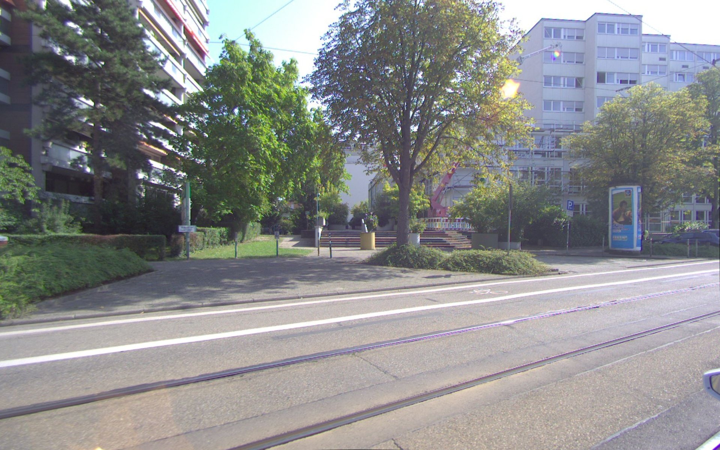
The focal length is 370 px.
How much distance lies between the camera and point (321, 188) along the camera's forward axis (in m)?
32.8

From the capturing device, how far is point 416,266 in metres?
12.7

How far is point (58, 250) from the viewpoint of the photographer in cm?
804

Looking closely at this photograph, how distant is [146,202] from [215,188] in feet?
11.1

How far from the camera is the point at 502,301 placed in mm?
7435

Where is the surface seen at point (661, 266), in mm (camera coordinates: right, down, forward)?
(11528, 1446, 14253)

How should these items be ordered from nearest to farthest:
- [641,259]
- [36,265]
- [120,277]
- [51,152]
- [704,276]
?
1. [36,265]
2. [120,277]
3. [704,276]
4. [641,259]
5. [51,152]

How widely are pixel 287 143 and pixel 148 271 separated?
13.1m

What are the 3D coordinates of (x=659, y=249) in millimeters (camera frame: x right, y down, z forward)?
(18004, 1289, 22415)

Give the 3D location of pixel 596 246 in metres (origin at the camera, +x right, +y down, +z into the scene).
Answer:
(15.79, 1.24, 24.92)

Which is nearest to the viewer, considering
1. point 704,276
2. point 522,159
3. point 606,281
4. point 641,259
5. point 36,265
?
point 36,265

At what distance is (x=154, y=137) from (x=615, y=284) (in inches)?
829

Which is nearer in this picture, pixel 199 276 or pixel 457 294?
pixel 457 294

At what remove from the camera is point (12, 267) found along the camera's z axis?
678 cm

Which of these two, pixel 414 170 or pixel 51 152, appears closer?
pixel 414 170

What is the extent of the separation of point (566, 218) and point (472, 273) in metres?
19.0

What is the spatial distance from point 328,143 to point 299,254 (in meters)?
4.65

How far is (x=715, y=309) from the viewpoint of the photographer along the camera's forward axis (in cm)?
665

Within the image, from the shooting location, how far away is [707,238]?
25935 mm

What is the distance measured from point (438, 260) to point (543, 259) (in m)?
6.13

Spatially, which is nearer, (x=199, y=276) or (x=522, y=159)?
(x=199, y=276)

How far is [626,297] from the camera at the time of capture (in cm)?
770

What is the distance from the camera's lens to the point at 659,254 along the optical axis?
20457 millimetres
